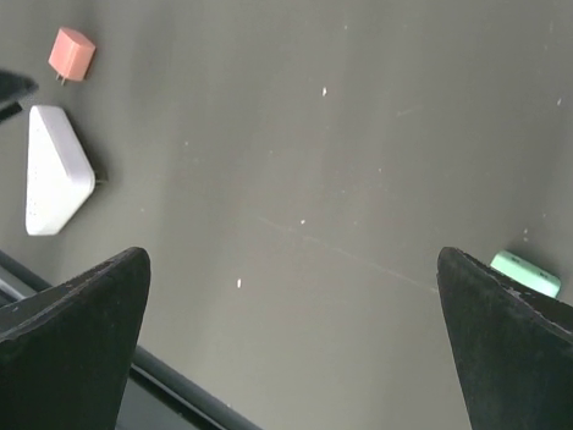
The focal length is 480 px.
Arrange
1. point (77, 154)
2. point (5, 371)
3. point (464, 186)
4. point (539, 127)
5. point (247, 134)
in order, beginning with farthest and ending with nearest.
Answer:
point (77, 154) → point (247, 134) → point (464, 186) → point (539, 127) → point (5, 371)

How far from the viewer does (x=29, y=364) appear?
86 millimetres

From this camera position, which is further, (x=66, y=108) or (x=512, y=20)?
(x=66, y=108)

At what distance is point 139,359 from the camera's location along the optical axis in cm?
52.8

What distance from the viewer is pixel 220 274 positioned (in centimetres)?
45.2

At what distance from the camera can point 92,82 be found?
53.8 cm

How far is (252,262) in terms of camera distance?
1.411 feet

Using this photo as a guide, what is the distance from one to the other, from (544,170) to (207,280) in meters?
0.30

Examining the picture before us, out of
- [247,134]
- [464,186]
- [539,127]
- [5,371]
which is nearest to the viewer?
[5,371]

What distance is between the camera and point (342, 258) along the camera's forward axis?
37.9 centimetres

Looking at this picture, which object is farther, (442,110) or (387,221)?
(387,221)

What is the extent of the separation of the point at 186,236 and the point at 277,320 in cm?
12.7

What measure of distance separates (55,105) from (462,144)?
1.587 ft

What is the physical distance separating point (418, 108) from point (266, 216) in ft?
0.52

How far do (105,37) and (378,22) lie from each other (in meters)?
0.32

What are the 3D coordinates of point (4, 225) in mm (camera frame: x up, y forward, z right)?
(-14, 665, -385)

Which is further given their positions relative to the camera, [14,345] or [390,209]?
[390,209]

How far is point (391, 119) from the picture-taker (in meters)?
0.35

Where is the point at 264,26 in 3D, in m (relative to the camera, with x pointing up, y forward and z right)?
(0.162, 0.404, -0.019)

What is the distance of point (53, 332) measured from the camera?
93 mm

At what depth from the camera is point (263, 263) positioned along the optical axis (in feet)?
1.39

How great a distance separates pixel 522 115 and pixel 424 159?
0.07 m

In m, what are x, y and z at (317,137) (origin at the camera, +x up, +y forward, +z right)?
(0.063, 0.384, 0.025)
